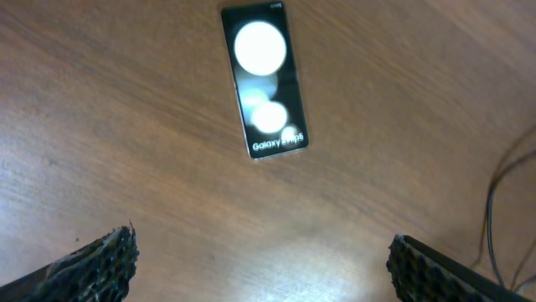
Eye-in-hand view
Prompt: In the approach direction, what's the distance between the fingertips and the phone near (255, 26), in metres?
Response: 0.252 m

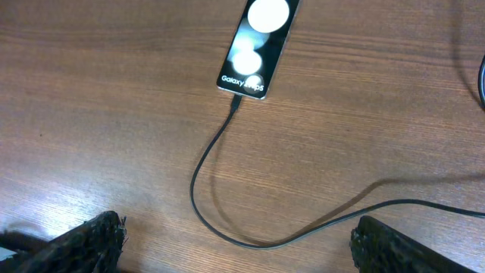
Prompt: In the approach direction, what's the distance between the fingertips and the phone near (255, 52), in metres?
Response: 0.276 m

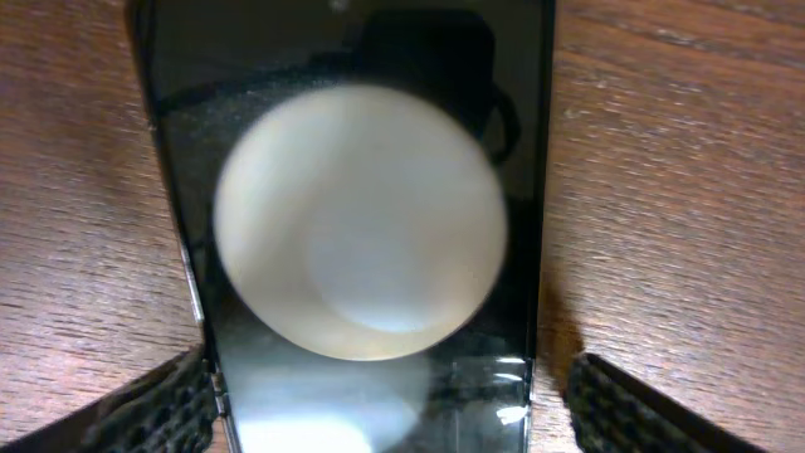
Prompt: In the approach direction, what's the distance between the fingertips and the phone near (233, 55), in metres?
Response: 0.013 m

